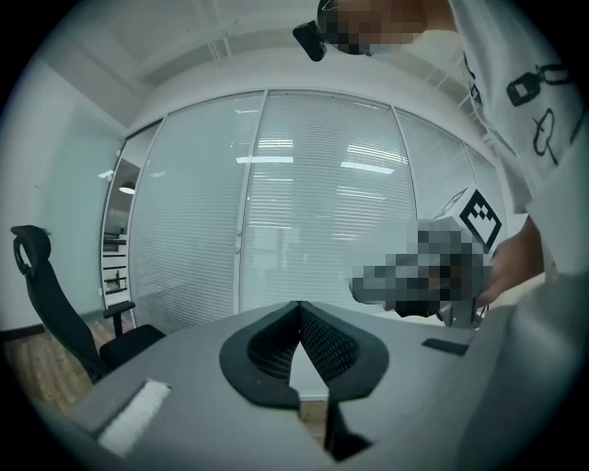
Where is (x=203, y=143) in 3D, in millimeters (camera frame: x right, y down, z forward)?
(-672, -672, 796)

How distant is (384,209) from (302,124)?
78.7 cm

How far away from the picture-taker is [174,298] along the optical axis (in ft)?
2.318

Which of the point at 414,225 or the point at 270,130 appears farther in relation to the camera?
the point at 270,130

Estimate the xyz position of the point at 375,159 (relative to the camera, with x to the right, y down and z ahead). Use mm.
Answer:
(530, -502, 786)

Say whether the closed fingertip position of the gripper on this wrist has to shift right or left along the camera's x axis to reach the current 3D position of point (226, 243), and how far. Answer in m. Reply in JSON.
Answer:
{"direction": "left", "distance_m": 0.399}

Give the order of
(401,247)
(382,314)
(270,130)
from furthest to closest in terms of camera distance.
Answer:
(270,130)
(401,247)
(382,314)

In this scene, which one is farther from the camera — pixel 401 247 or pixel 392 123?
pixel 392 123

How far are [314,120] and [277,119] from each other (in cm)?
26.2

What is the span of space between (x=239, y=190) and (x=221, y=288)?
582 millimetres

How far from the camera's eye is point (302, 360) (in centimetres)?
67.9

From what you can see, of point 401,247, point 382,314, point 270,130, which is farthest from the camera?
point 270,130

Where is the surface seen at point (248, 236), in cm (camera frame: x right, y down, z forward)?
(-26.1, 1.3, 75.0)

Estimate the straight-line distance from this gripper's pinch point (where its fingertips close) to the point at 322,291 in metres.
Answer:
0.679

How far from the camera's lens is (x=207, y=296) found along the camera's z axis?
714 mm

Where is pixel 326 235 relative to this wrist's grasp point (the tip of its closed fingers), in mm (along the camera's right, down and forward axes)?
(160, -50, 640)

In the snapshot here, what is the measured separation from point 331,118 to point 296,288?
1.177 m

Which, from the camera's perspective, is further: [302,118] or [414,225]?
[302,118]

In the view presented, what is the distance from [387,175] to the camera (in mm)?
777

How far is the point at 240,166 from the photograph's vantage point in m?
0.777

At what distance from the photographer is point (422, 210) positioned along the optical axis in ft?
2.454

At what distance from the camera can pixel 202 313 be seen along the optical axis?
2.314 ft

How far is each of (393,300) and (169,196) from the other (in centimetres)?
122.6

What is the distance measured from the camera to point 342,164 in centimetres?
78.4

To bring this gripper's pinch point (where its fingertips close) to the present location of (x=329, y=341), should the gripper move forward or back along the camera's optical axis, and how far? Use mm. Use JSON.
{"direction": "back", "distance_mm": 44}

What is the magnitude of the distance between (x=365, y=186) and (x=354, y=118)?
0.589 metres

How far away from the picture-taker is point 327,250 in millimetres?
742
